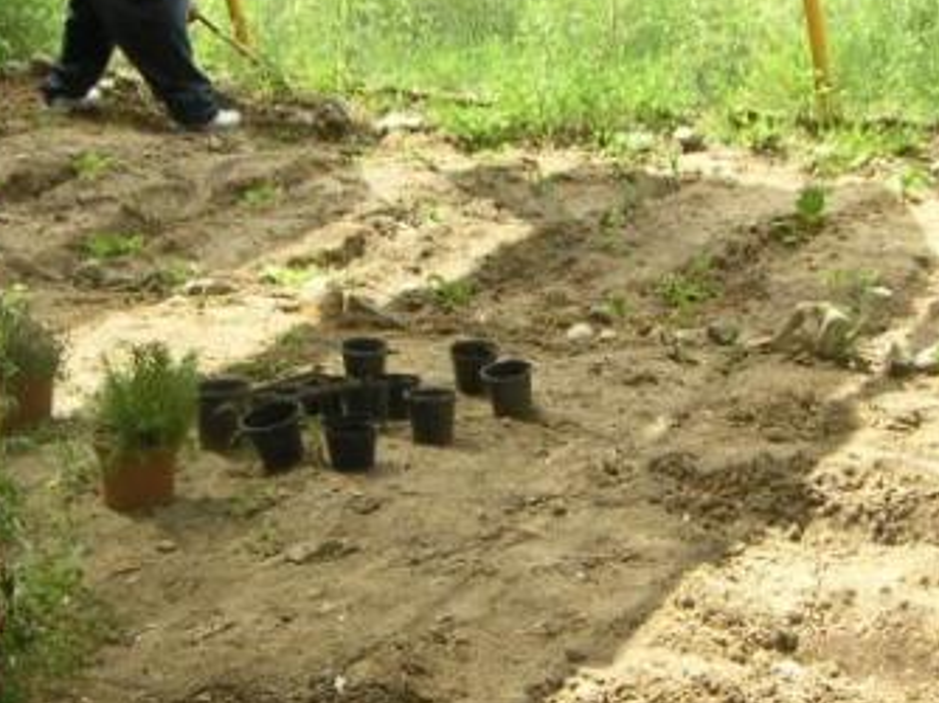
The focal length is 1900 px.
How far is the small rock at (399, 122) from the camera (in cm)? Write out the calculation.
Edge pixels: (373, 124), (424, 121)
Actual size ≈ 24.7 cm
Apparent size = √((424 - 373)² + (124 - 121)²) = 51 px
Depth = focal length × actual size / apparent size = 1900 × 24.7 / 51 = 920.2 cm
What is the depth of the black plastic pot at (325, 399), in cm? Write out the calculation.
Edge pixels: (301, 397), (343, 397)
Actual size ≈ 12.4 cm
Apparent size = 343 - 301 = 42 px
Depth = focal length × actual size / apparent size = 1900 × 12.4 / 42 = 561.0 cm
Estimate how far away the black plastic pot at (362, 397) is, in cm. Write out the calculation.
Edge pixels: (378, 377), (378, 422)
Actual size ≈ 13.5 cm
Apparent size = 422 - 377 = 45 px
Depth = focal length × actual size / apparent size = 1900 × 13.5 / 45 = 570.0 cm
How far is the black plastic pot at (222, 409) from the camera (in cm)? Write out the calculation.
Edge pixels: (226, 375), (219, 453)
Actual size ≈ 23.5 cm
Apparent size = √((226 - 219)² + (453 - 375)²) = 78 px
Depth = focal length × actual size / apparent size = 1900 × 23.5 / 78 = 572.4 cm
